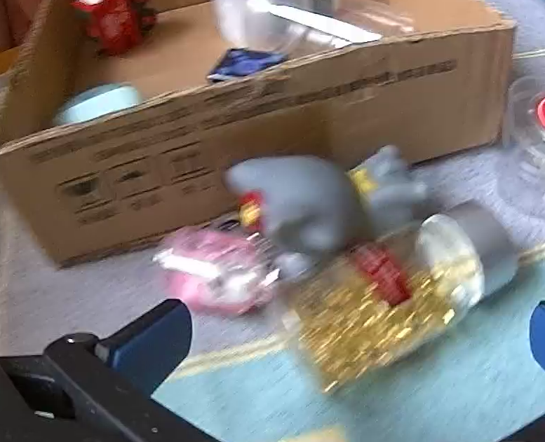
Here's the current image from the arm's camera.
Which one is more in the foreground, the red toy car at (113, 22) or the grey figurine at (317, 201)?
Answer:
grey figurine
How far from the camera would you say the pink toy at (217, 279) is in centimetres? Leave out the unit.
Answer:
21.0
Camera-to-silver cap at (489, 246) range in centimetres? Leave out the unit.
Answer:
18.4
Give me the range from the camera to the cardboard box at (296, 102). Use centimetres. Leave out the unit.
Answer:
21.6
